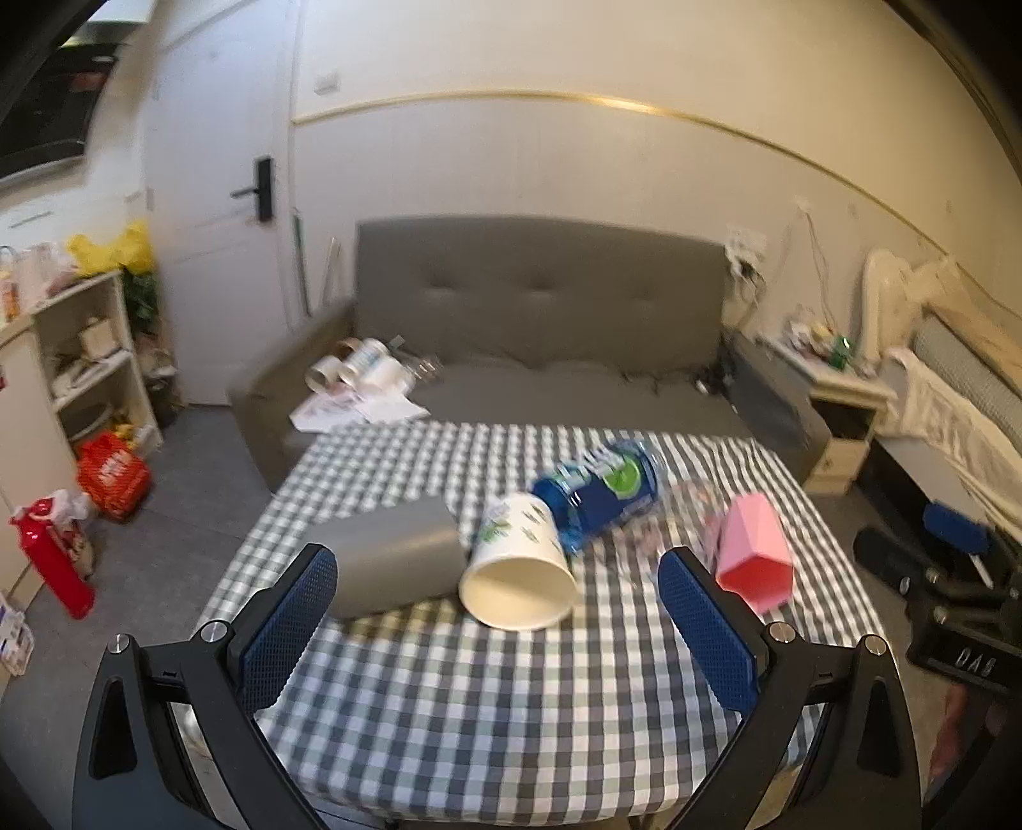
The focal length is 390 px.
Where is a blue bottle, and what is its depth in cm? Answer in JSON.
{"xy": [594, 491], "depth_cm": 28.2}
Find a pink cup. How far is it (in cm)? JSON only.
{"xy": [750, 551], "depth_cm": 22.5}
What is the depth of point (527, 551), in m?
0.224
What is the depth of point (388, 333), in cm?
116.0
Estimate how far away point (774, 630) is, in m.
0.062
